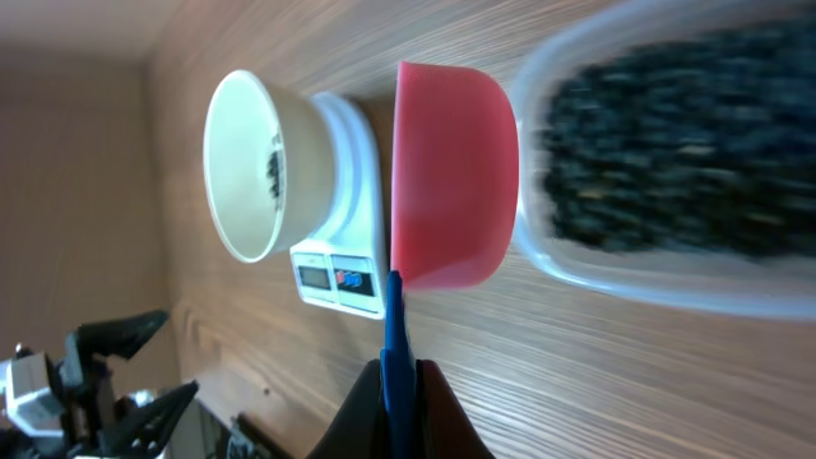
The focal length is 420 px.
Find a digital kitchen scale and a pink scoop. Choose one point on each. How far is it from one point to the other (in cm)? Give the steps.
Digital kitchen scale: at (338, 256), depth ≈ 41.2 cm
Pink scoop: at (454, 185), depth ≈ 11.4 cm
Gap in the image plane ≈ 8.8 cm
Depth gap = 41.2 - 11.4 = 29.8 cm
Total distance = sqrt(gap in the image plane^2 + depth gap^2) = sqrt(8.8^2 + 29.8^2) = 31.1 cm
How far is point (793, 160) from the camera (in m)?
0.152
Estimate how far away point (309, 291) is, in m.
0.472
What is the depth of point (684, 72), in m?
0.169
